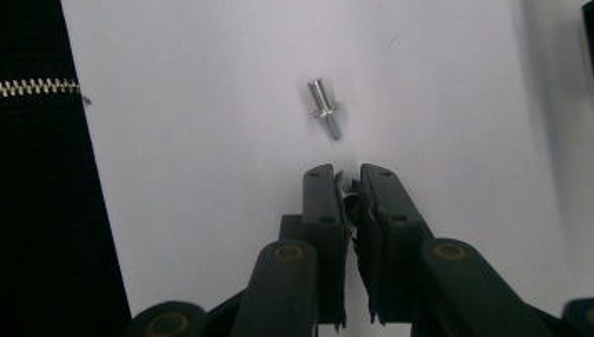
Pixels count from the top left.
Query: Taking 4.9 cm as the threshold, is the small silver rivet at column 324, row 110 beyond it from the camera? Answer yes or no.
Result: Yes.
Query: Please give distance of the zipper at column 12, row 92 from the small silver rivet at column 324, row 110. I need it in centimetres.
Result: ~12.1 cm.
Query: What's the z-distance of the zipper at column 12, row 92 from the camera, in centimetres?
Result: ~14.2 cm.
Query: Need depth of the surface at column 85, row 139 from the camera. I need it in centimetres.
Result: ~13.8 cm.
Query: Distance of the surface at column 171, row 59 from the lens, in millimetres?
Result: ~119 mm.
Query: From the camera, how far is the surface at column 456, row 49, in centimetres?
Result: ~10.7 cm.
